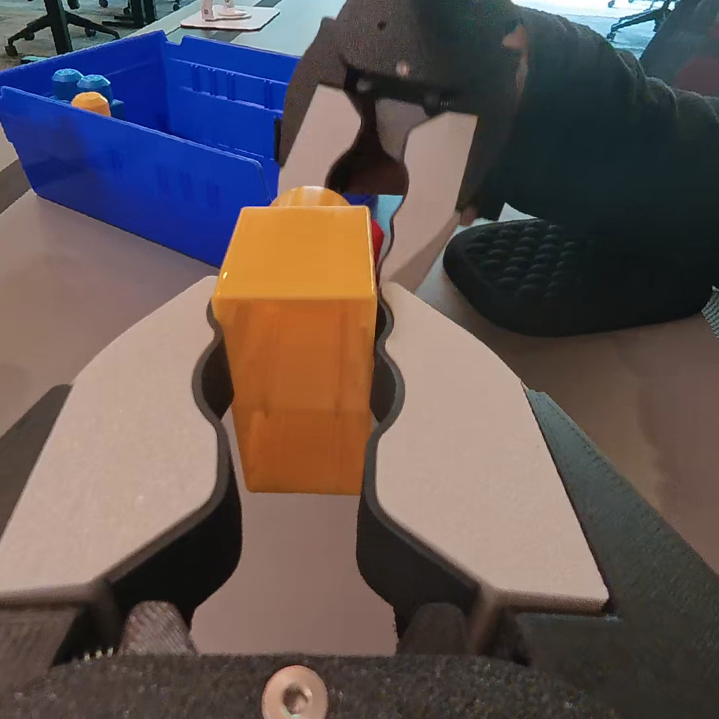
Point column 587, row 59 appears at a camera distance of 0.307m.
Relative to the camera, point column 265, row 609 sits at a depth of 0.234m.
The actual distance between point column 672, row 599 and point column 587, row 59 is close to 0.321m.
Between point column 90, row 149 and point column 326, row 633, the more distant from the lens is point column 90, row 149.
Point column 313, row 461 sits 0.130m from the camera.
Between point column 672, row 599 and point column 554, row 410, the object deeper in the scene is point column 554, row 410.
